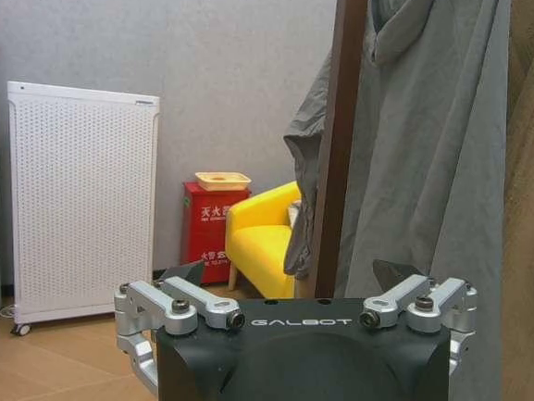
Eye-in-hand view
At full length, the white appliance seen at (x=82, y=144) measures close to 102.3 cm.
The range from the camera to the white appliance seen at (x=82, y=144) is 153.2 cm.
